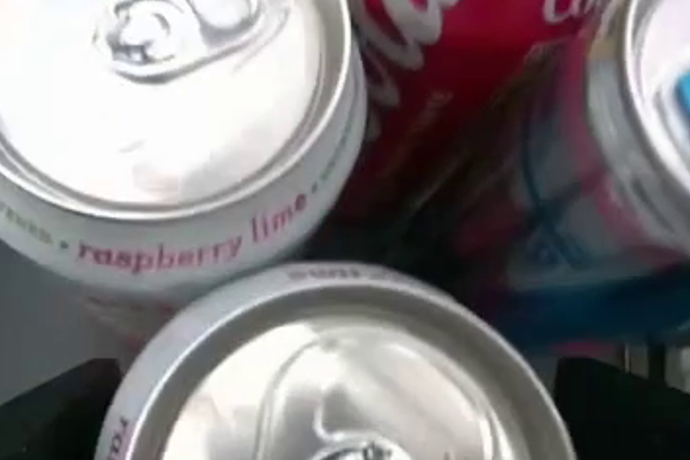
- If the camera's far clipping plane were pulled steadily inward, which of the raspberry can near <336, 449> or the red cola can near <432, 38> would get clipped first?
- the red cola can
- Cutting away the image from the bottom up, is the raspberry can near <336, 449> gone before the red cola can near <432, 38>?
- yes
